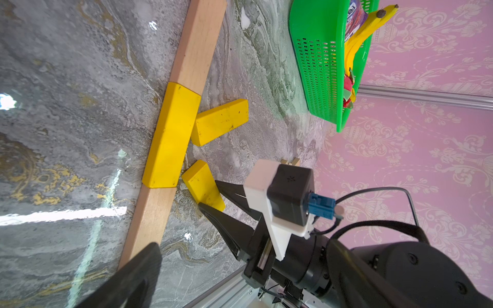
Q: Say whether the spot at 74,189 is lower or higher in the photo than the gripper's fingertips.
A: higher
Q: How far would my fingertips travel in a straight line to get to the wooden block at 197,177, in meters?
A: 0.119 m
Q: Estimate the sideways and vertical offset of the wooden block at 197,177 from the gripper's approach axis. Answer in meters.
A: 0.054 m left, 0.027 m down
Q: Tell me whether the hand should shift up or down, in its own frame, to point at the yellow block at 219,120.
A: up
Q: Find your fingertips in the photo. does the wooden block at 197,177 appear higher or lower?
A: higher
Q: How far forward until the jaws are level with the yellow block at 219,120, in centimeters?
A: 13.5 cm
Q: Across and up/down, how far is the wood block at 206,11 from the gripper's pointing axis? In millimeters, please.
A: 34 mm left, 123 mm up
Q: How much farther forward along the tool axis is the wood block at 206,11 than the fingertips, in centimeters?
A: 12.9 cm
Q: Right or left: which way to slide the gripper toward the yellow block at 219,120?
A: left
